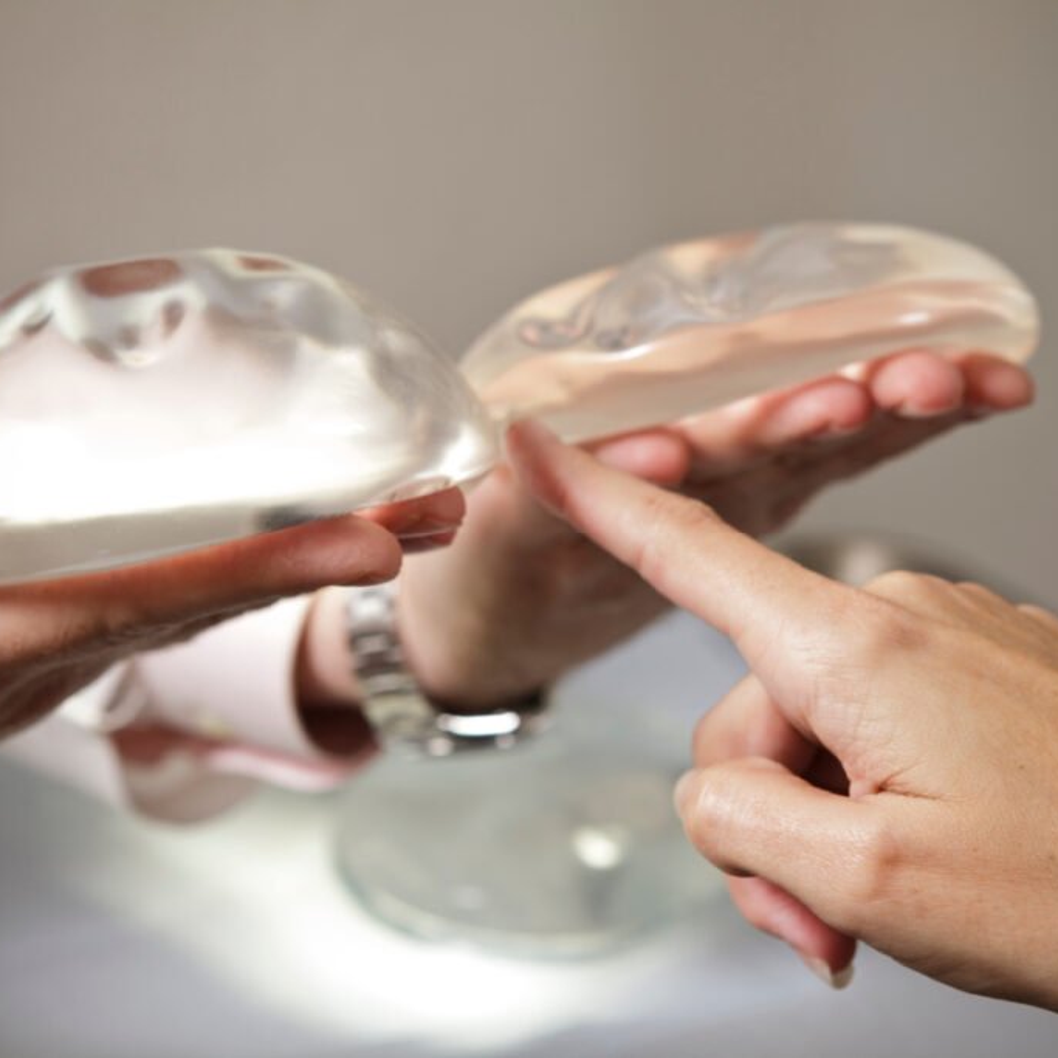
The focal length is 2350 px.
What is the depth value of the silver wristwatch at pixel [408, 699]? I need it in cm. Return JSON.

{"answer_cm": 63.6}

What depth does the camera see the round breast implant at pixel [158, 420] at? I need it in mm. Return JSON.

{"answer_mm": 446}

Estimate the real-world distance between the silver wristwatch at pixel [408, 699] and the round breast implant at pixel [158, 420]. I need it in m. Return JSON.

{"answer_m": 0.205}

